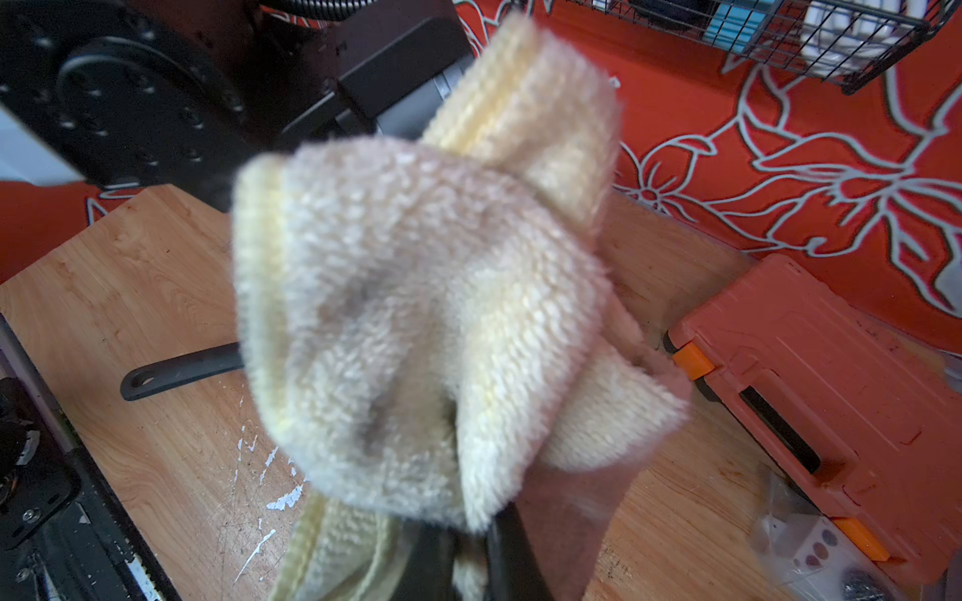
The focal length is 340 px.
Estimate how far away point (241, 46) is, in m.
0.134
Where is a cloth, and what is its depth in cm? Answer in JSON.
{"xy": [432, 318], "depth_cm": 6.5}
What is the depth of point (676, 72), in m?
0.421
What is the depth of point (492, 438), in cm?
6.7
